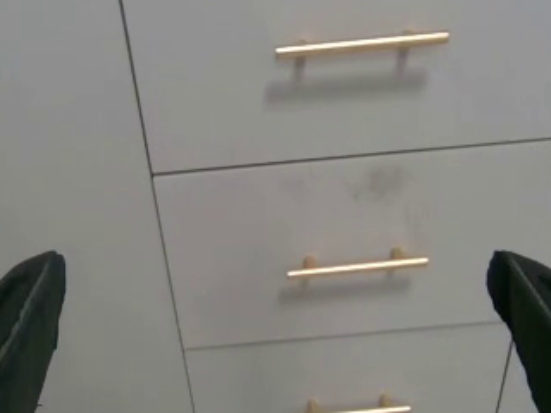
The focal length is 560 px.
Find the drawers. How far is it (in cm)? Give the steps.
Location: (355, 228)
Endpoints: (173, 262), (543, 230)
Apparent size = sqrt((543 - 173)^2 + (262 - 230)^2) = 371 px
Actual size ≈ 41.6 cm
Depth = focal length * actual size / apparent size = 560 * 41.6 / 371 = 62.8 cm
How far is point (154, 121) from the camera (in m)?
0.541
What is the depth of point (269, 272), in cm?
64.1
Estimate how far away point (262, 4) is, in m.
0.488
